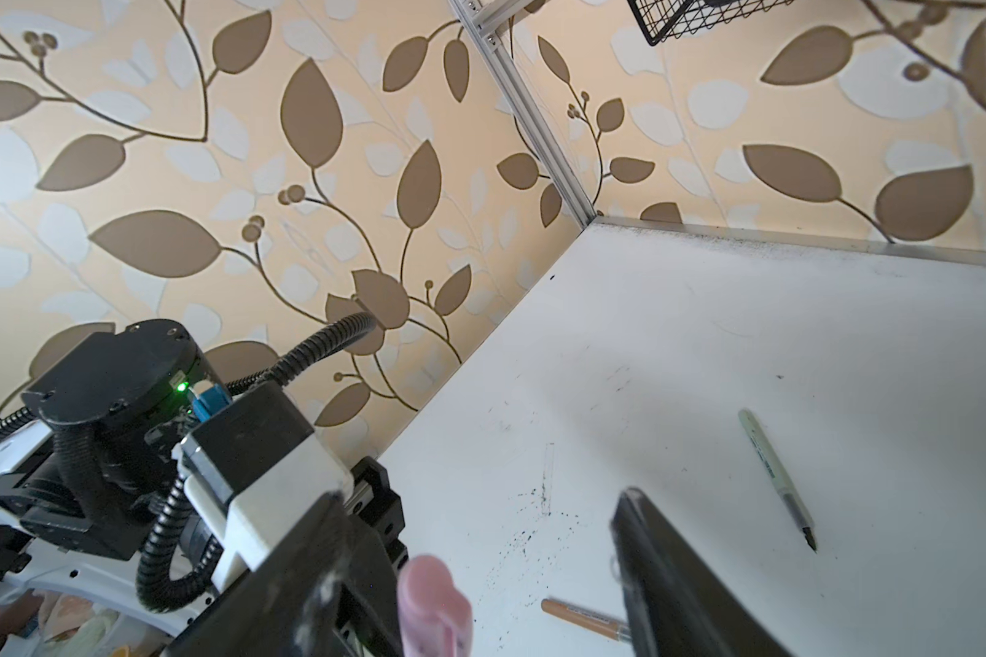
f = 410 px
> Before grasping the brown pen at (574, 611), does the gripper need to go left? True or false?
false
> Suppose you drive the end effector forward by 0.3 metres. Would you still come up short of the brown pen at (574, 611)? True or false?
false
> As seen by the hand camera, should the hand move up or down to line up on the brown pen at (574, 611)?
To aim directly at the brown pen at (574, 611), the end effector must shift, in its own camera frame, down.
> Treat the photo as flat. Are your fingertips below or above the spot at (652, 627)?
The fingertips appear above the spot at (652, 627) in the photo.
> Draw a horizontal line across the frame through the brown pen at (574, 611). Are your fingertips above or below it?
In the frame, the fingertips are above the brown pen at (574, 611).
